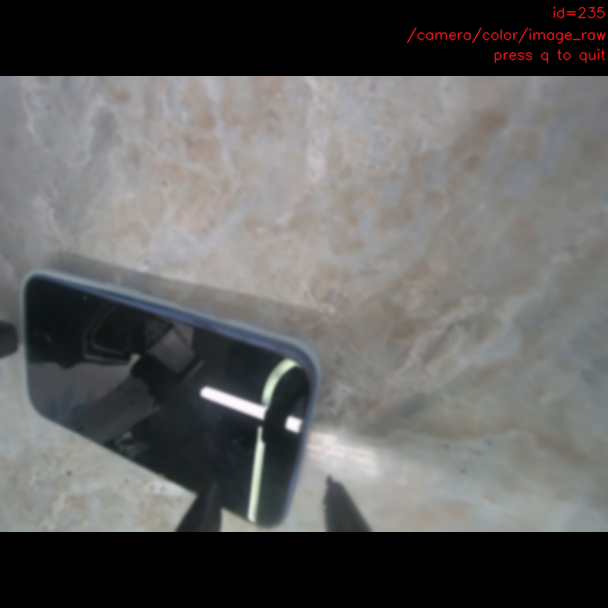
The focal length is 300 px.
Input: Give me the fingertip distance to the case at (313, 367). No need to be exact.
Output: 46 millimeters.
